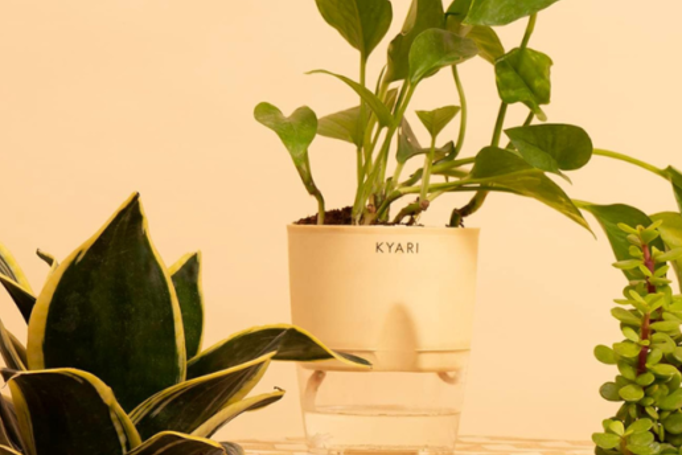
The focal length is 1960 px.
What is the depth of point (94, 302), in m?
0.920
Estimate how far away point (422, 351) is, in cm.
108.0
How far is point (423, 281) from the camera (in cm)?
107.6
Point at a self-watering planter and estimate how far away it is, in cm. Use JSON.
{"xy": [386, 331], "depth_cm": 107.2}
